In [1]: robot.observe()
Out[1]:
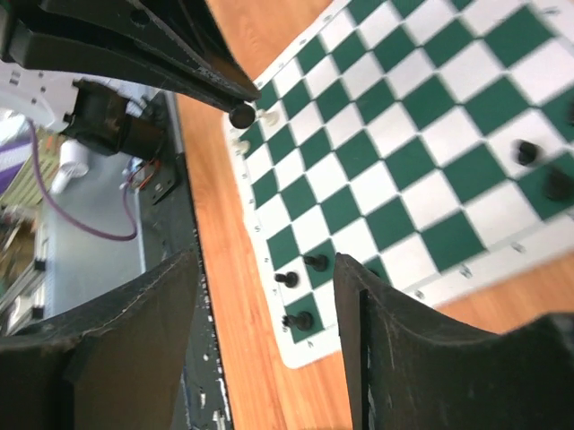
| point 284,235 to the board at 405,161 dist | 14 cm |
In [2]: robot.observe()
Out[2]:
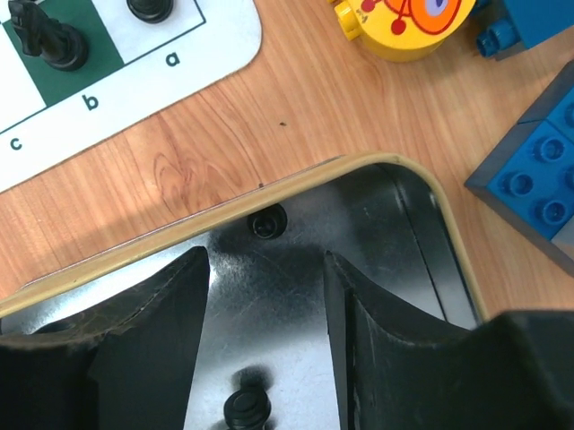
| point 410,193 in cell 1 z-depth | 31 cm |
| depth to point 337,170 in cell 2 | 10 cm |
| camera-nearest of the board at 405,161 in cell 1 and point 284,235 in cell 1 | the board at 405,161 in cell 1 |
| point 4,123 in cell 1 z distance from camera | 90 cm |
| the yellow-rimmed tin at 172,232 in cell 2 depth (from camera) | 11 cm |
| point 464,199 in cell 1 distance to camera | 29 cm |
